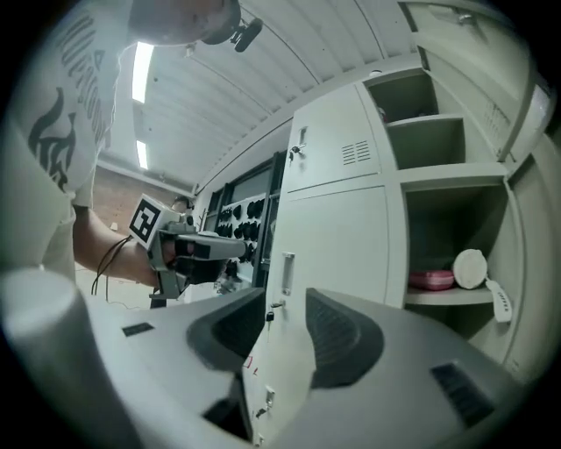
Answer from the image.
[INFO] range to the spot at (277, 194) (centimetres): 152
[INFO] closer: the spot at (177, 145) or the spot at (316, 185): spot at (316, 185)
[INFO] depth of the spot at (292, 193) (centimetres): 38
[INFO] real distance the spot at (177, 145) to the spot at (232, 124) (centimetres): 147
